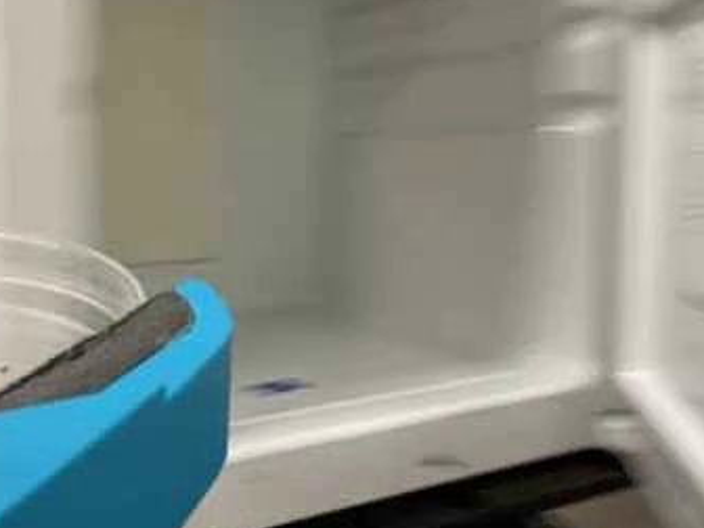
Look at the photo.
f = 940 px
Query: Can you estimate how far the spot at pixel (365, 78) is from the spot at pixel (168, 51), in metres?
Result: 0.132
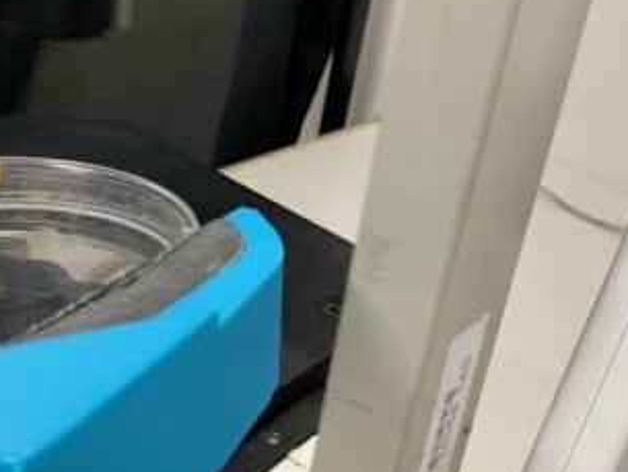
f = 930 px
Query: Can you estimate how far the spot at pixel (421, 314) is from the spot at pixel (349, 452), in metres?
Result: 0.041
